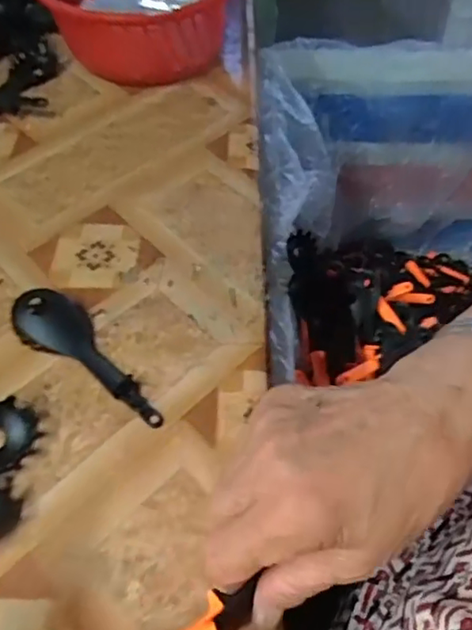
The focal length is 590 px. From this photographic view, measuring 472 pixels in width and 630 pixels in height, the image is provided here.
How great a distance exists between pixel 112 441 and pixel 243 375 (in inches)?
3.36

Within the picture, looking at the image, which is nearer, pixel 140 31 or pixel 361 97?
pixel 140 31

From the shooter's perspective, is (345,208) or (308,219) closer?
(308,219)

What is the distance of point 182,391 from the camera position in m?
0.351

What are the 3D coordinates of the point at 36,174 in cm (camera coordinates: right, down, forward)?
(-16.0, -11.2, 48.3)

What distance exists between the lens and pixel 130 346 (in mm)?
369

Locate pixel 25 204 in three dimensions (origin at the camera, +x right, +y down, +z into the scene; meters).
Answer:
(-0.160, -0.083, 0.456)

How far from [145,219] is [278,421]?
245 millimetres

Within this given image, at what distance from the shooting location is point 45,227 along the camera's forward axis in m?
0.439

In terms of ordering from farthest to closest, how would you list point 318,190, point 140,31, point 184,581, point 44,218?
point 318,190 > point 140,31 > point 44,218 > point 184,581

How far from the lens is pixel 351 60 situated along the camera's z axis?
3.743 ft

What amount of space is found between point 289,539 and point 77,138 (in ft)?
1.349

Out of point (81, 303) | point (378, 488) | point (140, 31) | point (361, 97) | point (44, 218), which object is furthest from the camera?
point (361, 97)

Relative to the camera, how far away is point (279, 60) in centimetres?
107.3

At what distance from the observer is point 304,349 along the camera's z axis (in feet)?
2.209

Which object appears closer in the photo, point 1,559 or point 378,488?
point 378,488

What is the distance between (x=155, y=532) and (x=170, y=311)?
14.6cm

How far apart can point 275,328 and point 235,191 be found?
233 mm

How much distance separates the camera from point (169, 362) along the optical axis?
1.188 feet

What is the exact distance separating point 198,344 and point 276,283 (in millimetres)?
352

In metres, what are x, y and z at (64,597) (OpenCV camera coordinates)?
(-0.081, 0.133, 0.274)

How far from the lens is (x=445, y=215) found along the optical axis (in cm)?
132.6

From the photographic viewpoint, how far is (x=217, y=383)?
353 millimetres
